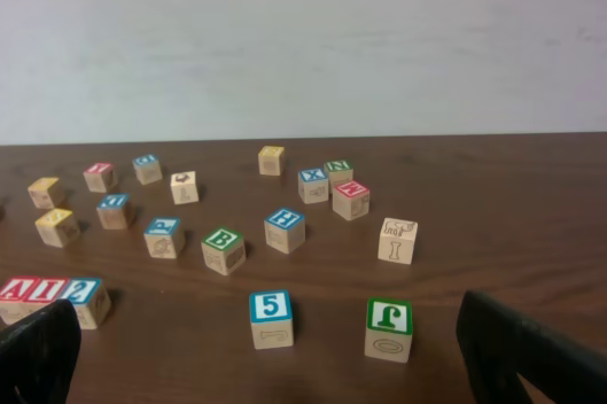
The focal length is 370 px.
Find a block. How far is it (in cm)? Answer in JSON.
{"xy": [388, 336], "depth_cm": 25.3}
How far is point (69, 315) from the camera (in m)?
0.09
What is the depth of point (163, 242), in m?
0.37
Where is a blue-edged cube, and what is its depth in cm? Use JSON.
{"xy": [286, 220], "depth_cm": 37.0}
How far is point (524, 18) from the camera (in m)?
0.49
